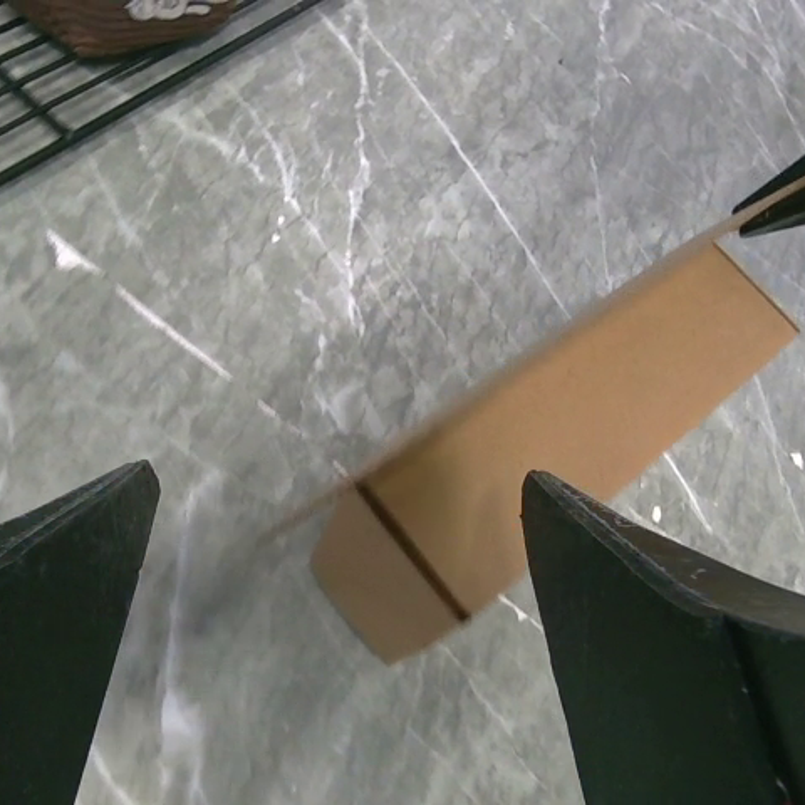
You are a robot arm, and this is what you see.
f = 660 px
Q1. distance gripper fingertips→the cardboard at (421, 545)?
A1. 39 millimeters

